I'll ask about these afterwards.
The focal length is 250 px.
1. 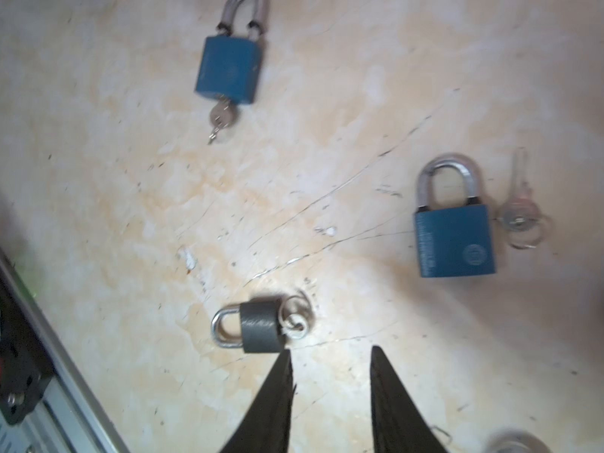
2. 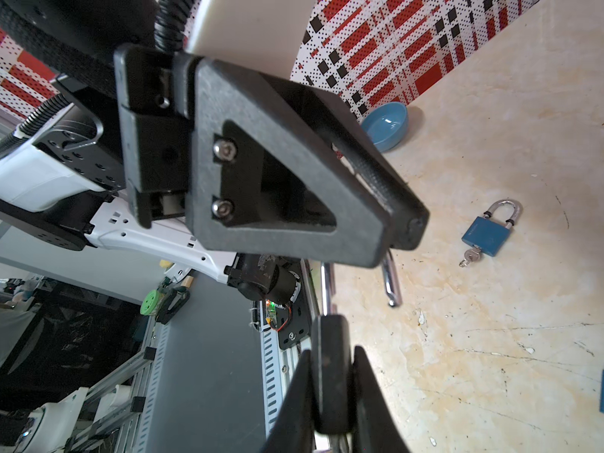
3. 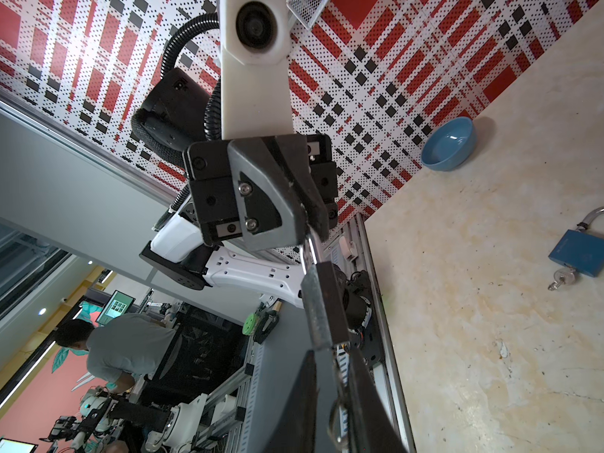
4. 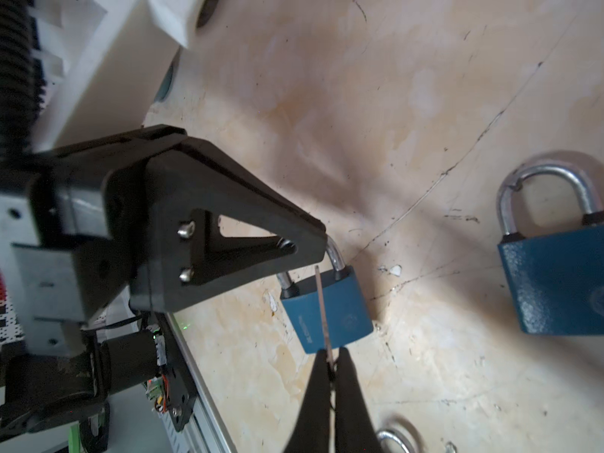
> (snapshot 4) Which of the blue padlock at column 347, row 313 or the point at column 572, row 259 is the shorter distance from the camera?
The point at column 572, row 259
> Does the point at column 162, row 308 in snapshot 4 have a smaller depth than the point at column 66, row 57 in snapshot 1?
Yes
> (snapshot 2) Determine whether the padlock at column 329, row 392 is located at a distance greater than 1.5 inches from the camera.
Yes
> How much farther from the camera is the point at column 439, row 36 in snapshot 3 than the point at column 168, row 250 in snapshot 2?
4.2 inches
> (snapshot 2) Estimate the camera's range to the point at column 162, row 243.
15.4 inches
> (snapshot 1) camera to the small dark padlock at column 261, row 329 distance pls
6.7 inches
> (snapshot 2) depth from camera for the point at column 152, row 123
3.7 inches
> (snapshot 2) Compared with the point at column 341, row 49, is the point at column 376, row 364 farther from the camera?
No
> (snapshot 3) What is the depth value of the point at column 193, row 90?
8.7 inches
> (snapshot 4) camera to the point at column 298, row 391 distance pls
7.9 inches
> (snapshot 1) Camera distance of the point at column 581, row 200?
4.5 inches
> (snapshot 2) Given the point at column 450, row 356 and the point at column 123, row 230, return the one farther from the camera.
The point at column 123, row 230
